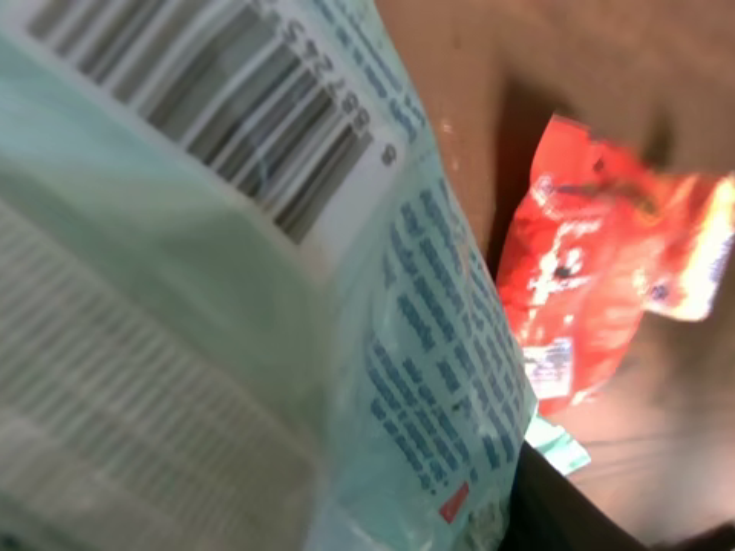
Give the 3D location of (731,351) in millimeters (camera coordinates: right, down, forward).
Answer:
(299, 62, 400)

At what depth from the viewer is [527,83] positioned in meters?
0.233

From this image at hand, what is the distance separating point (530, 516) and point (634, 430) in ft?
1.182

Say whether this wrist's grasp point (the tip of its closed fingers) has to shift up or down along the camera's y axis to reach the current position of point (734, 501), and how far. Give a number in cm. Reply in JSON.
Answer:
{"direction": "down", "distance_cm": 19.4}

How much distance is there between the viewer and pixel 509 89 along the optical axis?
0.229 metres

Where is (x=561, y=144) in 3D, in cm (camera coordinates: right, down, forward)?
(8.1, -5.5, 20.6)

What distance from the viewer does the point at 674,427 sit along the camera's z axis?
390mm

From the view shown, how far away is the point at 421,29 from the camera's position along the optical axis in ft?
0.660

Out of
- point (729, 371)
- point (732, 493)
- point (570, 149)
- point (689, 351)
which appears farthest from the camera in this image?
point (732, 493)

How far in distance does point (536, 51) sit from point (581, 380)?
0.553ft

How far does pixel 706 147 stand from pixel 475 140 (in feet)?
0.613

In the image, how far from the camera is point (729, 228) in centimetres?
24.9

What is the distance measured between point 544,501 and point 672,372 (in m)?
0.370

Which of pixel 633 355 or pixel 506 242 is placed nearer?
pixel 506 242

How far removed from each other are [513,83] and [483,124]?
25 mm

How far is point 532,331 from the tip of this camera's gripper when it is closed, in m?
0.162

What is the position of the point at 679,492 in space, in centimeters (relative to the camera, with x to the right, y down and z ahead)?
(27.2, 18.9, 42.5)

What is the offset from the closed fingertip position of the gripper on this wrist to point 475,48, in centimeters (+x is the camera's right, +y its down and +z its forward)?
(4.7, -13.3, 12.0)

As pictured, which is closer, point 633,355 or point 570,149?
point 570,149

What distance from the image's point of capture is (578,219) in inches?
8.33

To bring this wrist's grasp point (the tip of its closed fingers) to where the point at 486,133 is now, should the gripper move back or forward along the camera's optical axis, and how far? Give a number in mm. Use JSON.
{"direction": "forward", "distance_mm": 134}

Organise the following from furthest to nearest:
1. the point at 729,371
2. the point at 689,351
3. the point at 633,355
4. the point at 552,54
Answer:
1. the point at 729,371
2. the point at 689,351
3. the point at 633,355
4. the point at 552,54

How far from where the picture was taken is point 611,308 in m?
0.255

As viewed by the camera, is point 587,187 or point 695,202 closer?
point 587,187

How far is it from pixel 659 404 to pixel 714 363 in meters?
0.070

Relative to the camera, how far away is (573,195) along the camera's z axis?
213mm

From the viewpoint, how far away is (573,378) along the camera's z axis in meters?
0.261
